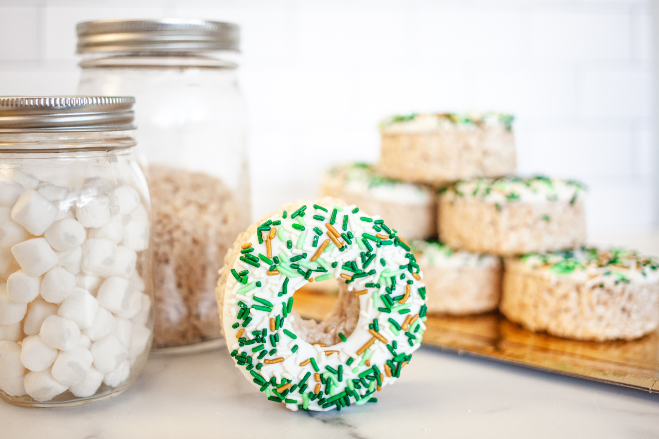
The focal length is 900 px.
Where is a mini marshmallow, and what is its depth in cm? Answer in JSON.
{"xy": [33, 212], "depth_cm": 37.7}
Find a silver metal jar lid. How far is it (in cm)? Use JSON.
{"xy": [156, 35], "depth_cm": 43.4}
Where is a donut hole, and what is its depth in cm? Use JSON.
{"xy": [330, 319], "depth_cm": 42.7}
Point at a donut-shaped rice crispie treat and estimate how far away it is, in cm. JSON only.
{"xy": [352, 322], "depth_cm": 41.2}
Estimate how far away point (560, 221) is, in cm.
51.9
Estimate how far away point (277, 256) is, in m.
0.385
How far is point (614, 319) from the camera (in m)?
0.481
